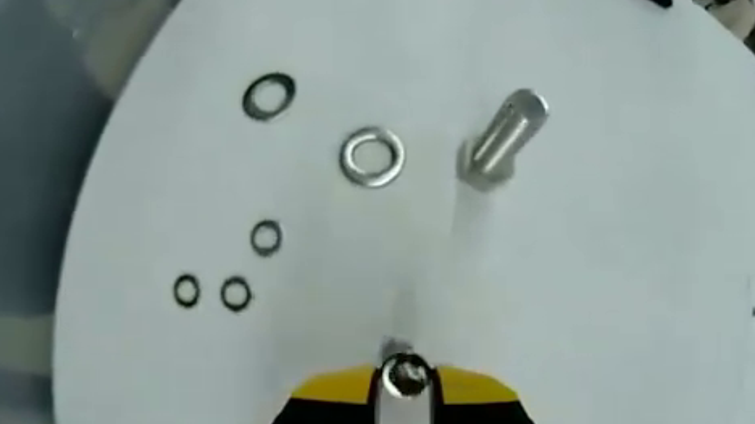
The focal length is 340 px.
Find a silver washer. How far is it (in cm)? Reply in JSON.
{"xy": [373, 134], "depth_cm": 18.6}
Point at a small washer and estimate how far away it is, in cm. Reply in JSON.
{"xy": [276, 78], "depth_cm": 19.3}
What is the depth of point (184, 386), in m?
0.146
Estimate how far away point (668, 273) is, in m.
0.179
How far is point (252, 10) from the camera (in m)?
0.211
